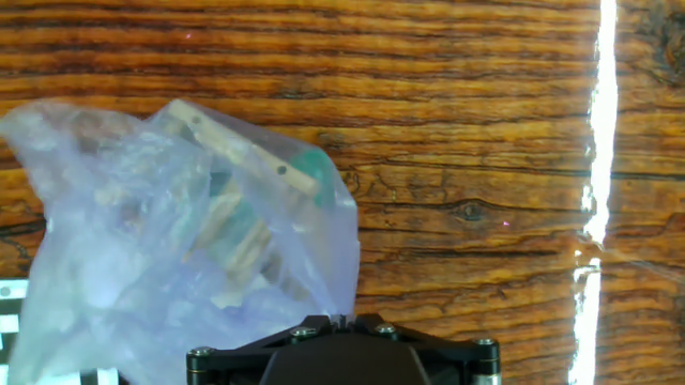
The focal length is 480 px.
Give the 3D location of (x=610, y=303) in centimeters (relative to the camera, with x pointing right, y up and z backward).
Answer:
(31.5, -12.4, -57.9)

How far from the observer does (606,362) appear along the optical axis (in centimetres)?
59.2

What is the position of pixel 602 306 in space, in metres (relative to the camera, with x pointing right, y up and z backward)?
(0.304, -0.128, -0.578)

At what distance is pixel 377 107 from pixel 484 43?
13.1cm

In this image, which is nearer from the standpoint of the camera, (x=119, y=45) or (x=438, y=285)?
(x=119, y=45)

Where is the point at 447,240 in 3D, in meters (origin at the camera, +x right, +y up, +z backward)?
(0.112, -0.045, -0.532)

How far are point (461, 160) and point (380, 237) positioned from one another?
0.396 ft

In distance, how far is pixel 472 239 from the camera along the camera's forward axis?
537 millimetres

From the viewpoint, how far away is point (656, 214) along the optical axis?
1.871 feet

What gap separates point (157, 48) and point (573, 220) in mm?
476

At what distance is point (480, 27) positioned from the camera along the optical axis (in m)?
0.501

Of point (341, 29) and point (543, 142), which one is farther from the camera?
point (543, 142)

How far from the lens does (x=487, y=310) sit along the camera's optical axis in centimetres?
55.4

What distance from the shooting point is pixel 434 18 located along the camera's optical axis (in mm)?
492

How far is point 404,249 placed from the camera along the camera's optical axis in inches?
20.71

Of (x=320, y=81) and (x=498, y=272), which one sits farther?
(x=498, y=272)

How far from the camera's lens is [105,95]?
1.488 ft

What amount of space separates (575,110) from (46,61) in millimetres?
533

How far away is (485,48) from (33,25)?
0.432 meters

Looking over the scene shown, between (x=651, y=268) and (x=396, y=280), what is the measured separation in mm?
315

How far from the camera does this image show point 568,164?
541mm
